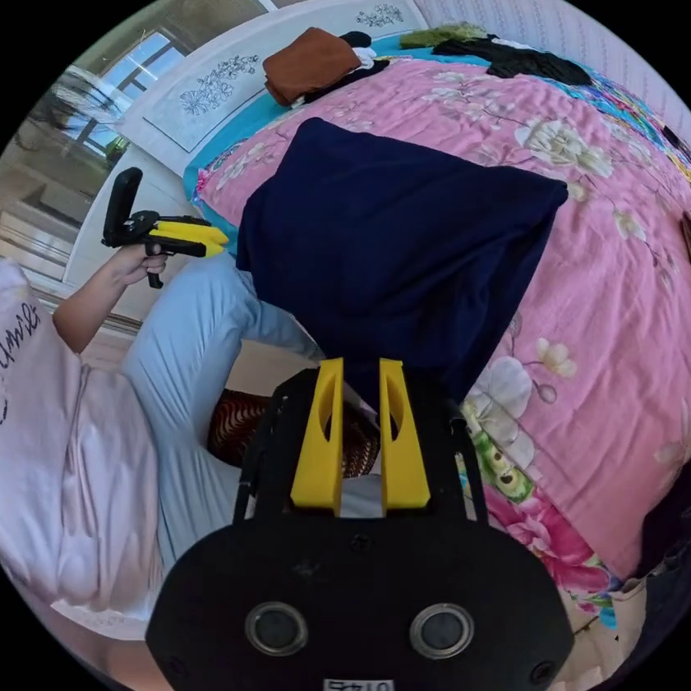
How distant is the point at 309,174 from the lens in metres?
0.257

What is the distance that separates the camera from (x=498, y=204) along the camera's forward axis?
150mm

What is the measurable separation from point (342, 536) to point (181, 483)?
25.8cm

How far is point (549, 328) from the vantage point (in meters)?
0.131

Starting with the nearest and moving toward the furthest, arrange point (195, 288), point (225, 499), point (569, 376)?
point (569, 376), point (225, 499), point (195, 288)

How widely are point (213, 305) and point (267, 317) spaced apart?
0.435 feet

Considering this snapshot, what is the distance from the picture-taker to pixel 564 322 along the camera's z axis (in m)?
0.126

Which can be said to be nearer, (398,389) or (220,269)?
(398,389)

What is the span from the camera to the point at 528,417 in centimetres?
13.1

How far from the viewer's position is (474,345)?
6.12 inches

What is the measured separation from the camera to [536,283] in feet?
0.464

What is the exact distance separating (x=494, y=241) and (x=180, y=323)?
0.409 m

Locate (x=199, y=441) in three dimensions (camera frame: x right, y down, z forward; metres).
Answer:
(-0.219, 0.136, 0.283)

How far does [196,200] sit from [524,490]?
910 millimetres

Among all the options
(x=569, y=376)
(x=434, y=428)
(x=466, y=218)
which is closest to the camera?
(x=434, y=428)

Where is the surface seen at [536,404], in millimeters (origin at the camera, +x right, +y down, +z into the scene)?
(140, 41, 128)

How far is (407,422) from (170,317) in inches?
15.02

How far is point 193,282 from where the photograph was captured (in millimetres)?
333

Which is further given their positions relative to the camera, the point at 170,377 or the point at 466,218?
the point at 170,377

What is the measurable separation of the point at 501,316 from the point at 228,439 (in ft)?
1.278

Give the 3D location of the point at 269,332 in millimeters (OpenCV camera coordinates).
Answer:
(-169, -31, 501)

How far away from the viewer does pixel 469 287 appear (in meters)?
0.152
